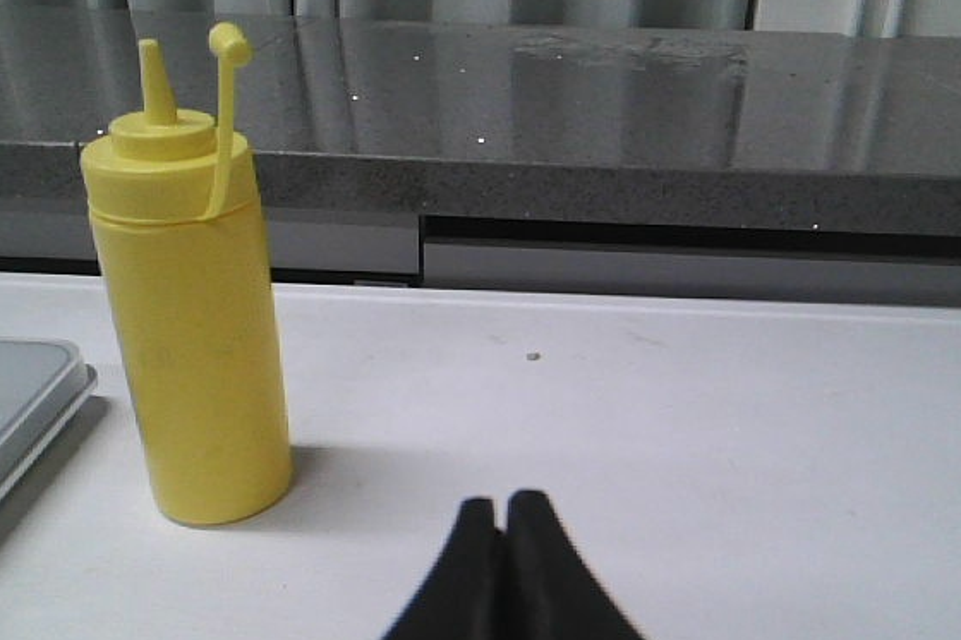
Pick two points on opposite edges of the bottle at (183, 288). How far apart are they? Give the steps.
Physical size ≈ 19.6 cm
Edges: (160, 49), (206, 524)
Size in pixels = √((206 - 160)² + (524 - 49)²) = 477 px
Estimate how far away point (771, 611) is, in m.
0.337
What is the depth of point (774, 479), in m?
0.412
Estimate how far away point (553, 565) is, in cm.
9.2
